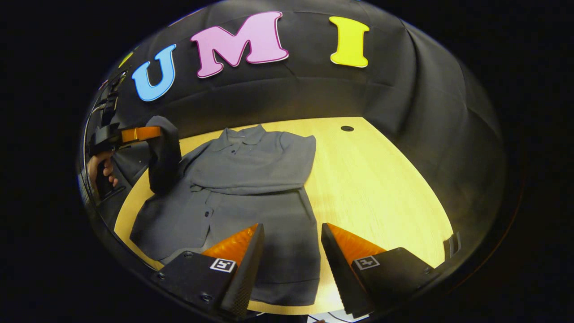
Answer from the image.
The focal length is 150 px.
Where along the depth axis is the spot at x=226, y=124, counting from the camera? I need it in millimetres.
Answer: 624
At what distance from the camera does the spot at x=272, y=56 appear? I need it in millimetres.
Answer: 363
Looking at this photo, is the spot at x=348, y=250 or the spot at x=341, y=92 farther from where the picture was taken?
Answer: spot at x=341, y=92
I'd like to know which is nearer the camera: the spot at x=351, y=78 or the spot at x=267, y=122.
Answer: spot at x=351, y=78
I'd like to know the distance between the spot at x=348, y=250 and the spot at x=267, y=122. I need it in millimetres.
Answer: 642
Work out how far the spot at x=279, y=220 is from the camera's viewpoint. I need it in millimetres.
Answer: 244
